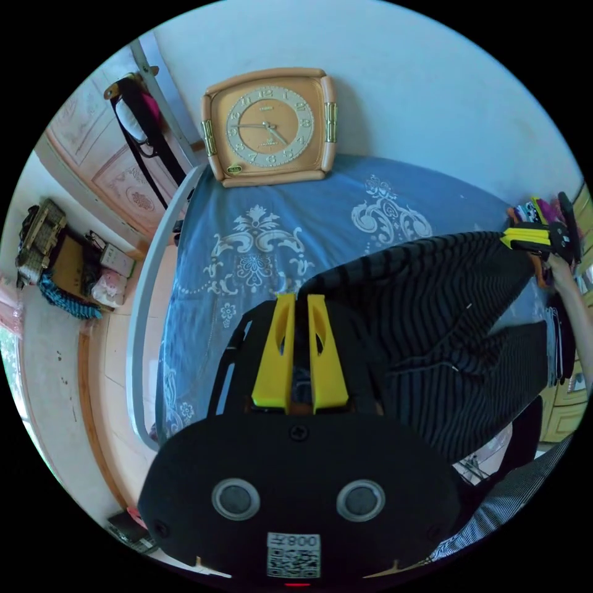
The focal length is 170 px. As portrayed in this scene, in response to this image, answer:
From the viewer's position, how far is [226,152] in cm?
44.8

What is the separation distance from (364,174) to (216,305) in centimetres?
66.7

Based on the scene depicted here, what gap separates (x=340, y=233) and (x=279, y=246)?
0.173 meters

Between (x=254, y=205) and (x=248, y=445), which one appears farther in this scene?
(x=254, y=205)

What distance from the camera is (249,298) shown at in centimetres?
42.1

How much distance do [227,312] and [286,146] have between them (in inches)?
22.32

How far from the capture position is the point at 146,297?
34.1cm

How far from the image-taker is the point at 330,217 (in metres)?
0.468

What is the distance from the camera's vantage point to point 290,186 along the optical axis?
515 mm

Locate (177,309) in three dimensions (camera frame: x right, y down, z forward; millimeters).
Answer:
(-344, 26, 426)

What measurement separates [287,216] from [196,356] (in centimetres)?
46.4

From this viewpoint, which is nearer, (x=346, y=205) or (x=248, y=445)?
(x=248, y=445)

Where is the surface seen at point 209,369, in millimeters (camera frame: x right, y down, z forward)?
(-218, 169, 377)

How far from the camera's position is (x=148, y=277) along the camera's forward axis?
346mm

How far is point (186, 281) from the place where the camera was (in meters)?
0.447

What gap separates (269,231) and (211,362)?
1.258ft

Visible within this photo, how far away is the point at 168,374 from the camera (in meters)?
0.376

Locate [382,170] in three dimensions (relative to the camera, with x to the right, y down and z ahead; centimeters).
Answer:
(33.2, -51.0, 51.7)

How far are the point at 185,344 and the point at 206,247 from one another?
29.1 cm

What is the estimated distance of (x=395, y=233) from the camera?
44.1 centimetres

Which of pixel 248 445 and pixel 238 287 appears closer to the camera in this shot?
pixel 248 445
